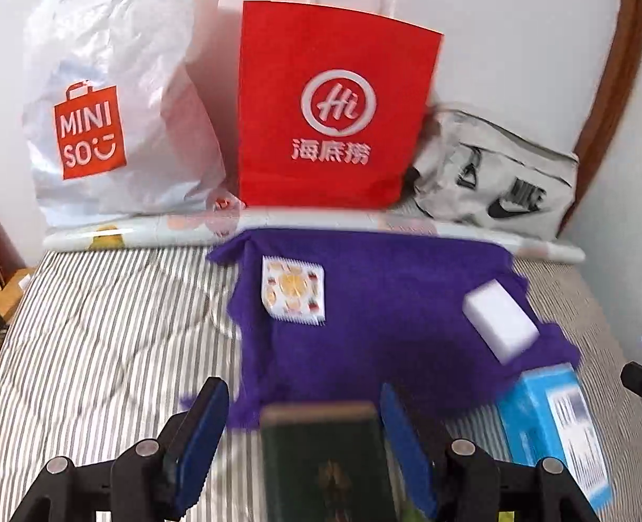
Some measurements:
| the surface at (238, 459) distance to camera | 8.3 in. |
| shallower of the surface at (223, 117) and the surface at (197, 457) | The surface at (197, 457). |
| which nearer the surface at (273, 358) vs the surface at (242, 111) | The surface at (273, 358). |
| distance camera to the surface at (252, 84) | 12.4 in. |
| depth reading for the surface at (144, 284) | 12.4 in. |
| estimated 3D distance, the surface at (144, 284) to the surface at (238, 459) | 8.2 in. |
